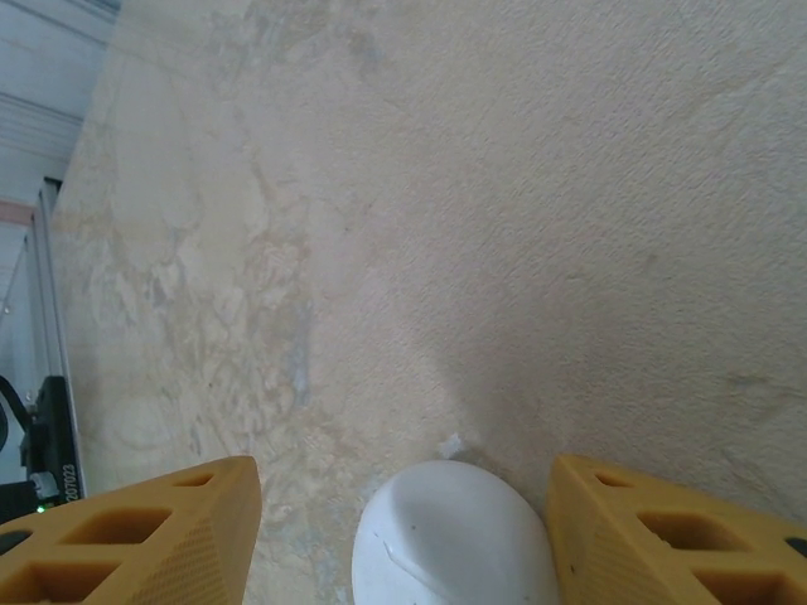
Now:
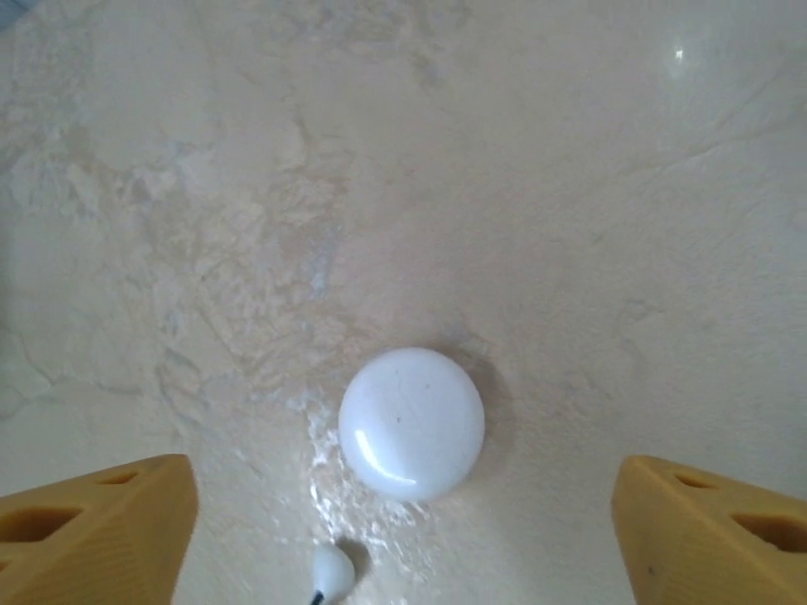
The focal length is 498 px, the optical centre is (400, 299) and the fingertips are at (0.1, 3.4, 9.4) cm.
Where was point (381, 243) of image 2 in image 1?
[352, 319]
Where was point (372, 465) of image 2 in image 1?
out of view
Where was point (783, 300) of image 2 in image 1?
out of view
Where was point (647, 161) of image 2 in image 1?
[719, 81]
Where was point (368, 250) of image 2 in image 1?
[341, 331]
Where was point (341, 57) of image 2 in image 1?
[280, 73]
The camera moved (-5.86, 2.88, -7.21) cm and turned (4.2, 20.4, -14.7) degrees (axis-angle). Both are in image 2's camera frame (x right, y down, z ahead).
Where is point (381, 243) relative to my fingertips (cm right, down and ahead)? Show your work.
In image 1: (352, 319)
Lens distortion: small
With the camera's turn undone = (352, 319) rotated by (-4.2, -20.4, 14.7) degrees = (150, 321)
Disparity in x = 150 − 381 = -231 px
Pixels from centre = 150 − 400 = -250 px
Depth = (focal length × move right − pixels from centre × move ahead) / disparity = (498 × (-5.86) − (-250) × (-7.21)) / (-231) = (-2918.28 − 1802.5) / (-231) = -4720.78 / (-231) = 20.4 cm
Right of the camera = (x − centre x) × depth / focal length = (381 − 400) × 20.4 / 498 = -0.8 cm
Down from the camera = (y − centre y) × depth / focal length = (243 − 299) × 20.4 / 498 = -2.3 cm
From the fingertips = (right, down, depth) − fingertips = (-0.8, -2.3, 20.4) − (0.1, 3.4, 9.4) = (-0.9, -5.7, 11.0) cm
Would closing now pinch that exact spot? no
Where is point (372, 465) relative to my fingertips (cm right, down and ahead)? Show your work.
In image 1: out of view, so can't triangulate
Depth by eye ≈ 15.7 cm
Right of the camera = (x − centre x) × depth / focal length = (372 − 400) × 15.7 / 498 = -0.9 cm
Down from the camera = (y − centre y) × depth / focal length = (465 − 299) × 15.7 / 498 = 5.2 cm
From the fingertips = (right, down, depth) − fingertips = (-0.9, 5.2, 15.7) − (0.1, 3.4, 9.4) = (-1.0, 1.8, 6.3) cm
Would closing now pinch that exact spot? no
